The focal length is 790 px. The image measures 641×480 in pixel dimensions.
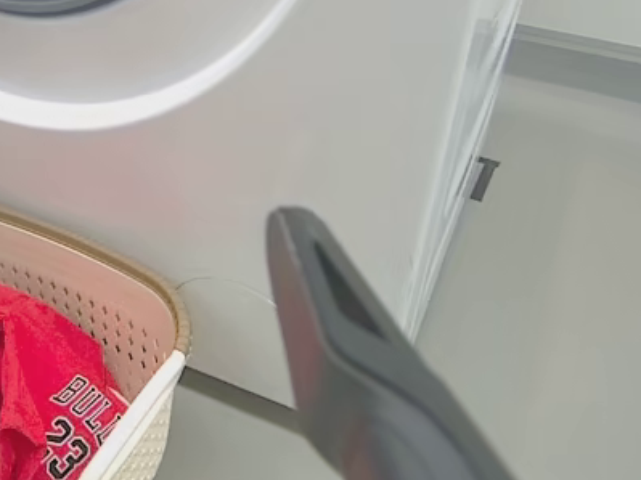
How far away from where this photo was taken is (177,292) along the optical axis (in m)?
0.55

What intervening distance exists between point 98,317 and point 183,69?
0.657 feet

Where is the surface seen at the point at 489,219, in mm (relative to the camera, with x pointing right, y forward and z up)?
(166, 913, 22)

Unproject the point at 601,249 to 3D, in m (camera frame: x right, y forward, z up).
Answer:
(0.265, 0.890, -0.009)

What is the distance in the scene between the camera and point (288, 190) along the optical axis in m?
0.51

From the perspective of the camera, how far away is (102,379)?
0.57 meters

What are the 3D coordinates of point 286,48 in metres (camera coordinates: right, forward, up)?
(-0.020, 0.449, 0.106)

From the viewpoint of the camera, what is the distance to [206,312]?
58.9 cm

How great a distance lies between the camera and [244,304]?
57.4cm

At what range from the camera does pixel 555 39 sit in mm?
1115

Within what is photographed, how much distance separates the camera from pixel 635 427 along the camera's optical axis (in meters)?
0.71

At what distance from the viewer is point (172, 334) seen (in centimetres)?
53.3

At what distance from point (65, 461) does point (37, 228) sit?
0.572ft

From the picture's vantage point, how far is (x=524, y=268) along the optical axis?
85.4 centimetres
